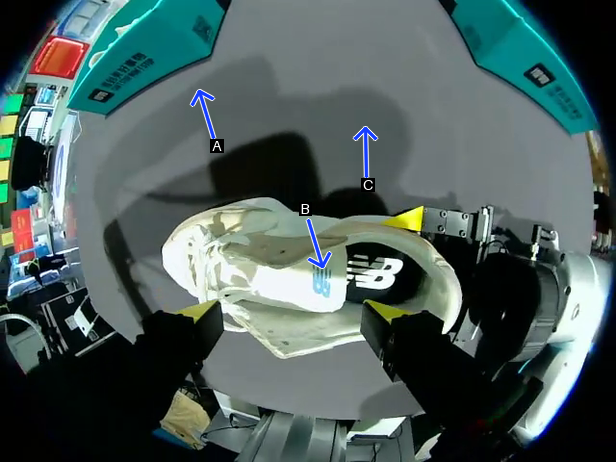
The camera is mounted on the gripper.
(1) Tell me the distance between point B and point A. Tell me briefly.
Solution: Best guess: 283 mm.
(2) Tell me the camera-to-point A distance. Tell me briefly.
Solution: Roughly 215 mm.
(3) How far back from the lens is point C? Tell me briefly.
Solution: Around 187 mm.
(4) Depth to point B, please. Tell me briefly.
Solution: 140 mm.
